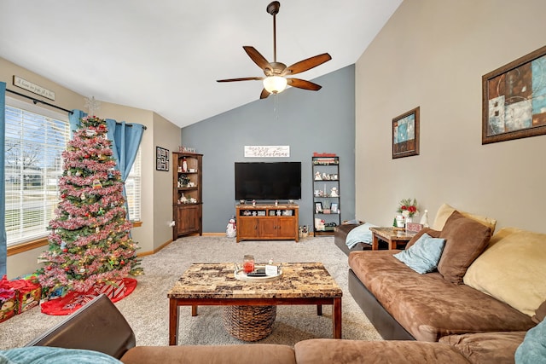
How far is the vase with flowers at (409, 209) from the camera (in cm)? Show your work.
Edges: (397, 210), (418, 210)
Real size ≈ 28.0 cm
Size in pixels = 418 - 397 = 21 px
Focal length ≈ 250 px
Distance = focal length · real size / size in pixels = 250 · 28.0 / 21 = 333.3 cm
